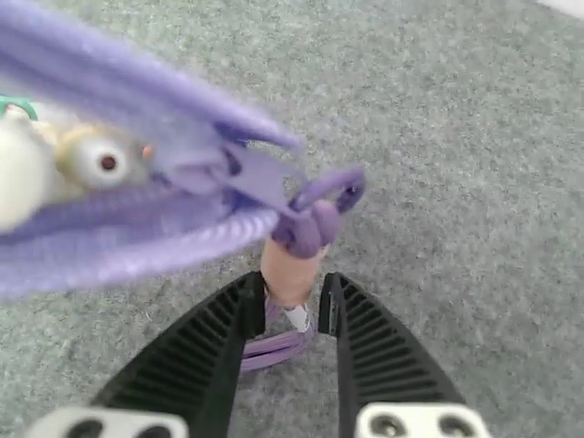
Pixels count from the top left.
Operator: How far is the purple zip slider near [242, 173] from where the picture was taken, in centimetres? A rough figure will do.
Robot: 7 centimetres.
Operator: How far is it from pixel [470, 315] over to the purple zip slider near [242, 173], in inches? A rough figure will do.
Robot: 7 inches.
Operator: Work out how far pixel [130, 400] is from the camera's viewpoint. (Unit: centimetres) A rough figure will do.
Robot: 8 centimetres.
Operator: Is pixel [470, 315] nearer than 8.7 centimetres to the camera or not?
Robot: No.
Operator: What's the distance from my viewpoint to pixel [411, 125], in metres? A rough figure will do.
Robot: 0.26 metres.
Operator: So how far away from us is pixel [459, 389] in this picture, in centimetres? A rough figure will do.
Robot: 20 centimetres.
